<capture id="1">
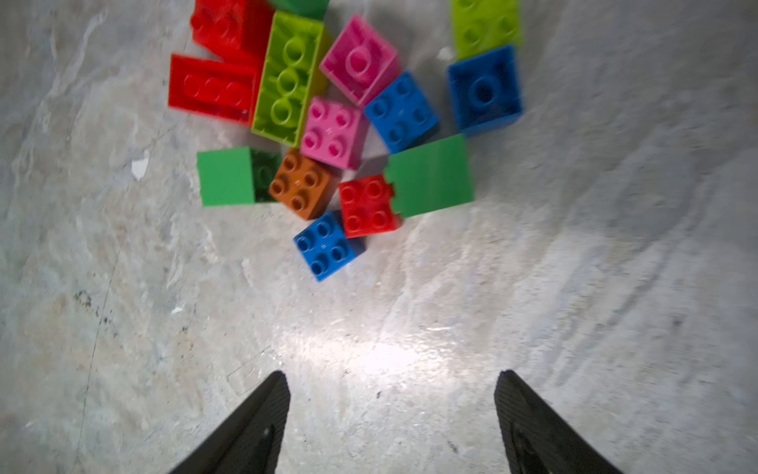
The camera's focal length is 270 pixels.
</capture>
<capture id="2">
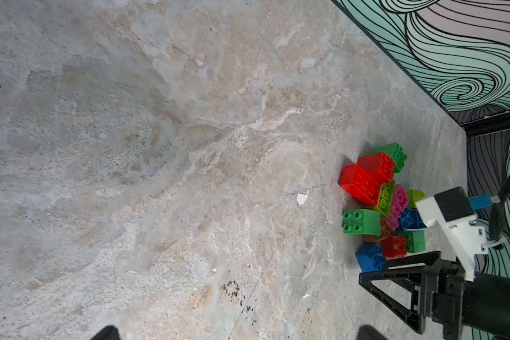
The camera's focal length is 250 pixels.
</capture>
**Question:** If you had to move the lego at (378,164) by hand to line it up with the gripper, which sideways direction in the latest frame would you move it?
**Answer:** left

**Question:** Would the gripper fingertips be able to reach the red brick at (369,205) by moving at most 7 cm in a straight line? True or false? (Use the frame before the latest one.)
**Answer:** false

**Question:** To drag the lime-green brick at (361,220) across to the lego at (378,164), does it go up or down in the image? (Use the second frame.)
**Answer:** up

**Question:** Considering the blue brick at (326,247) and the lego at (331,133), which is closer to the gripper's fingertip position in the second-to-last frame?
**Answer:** blue brick

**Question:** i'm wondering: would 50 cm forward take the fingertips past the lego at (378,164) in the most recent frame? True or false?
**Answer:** true

